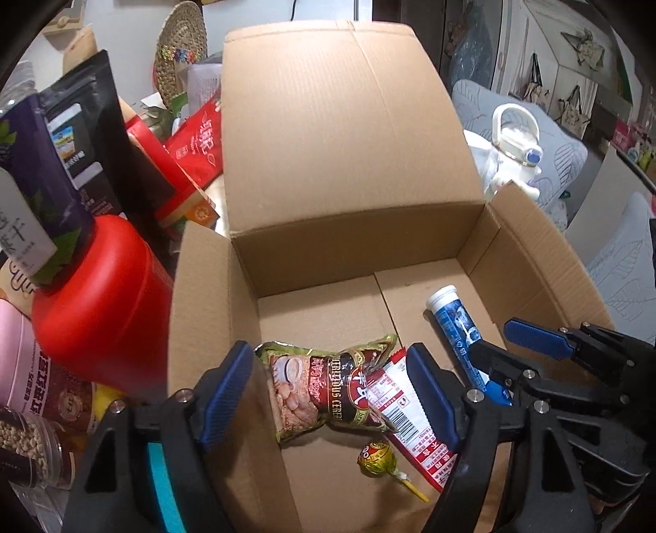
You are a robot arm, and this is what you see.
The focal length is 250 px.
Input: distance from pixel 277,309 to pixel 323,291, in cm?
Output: 4.7
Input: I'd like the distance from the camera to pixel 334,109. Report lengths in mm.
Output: 178
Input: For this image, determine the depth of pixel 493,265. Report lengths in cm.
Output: 21.3
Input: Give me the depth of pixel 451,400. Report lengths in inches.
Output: 2.7
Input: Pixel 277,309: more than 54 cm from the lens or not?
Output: Nope.
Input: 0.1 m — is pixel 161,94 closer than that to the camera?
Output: Nope.
